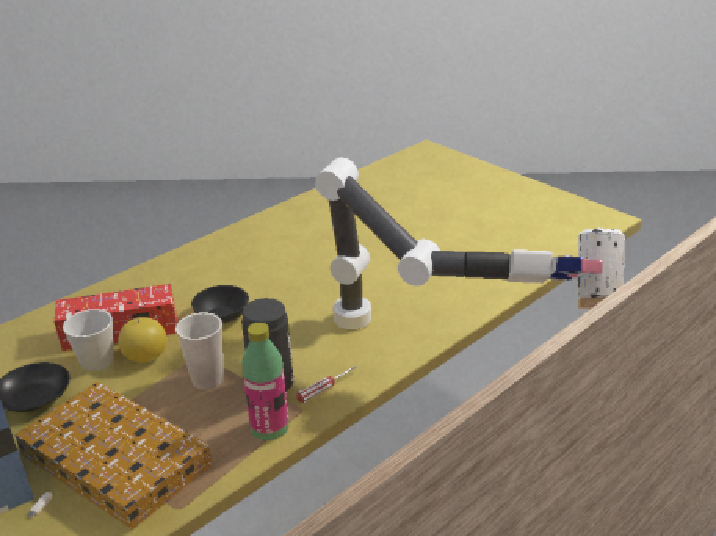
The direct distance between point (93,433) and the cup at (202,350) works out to 0.21 metres.
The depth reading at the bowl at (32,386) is 1.44 metres.
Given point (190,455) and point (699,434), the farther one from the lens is point (699,434).
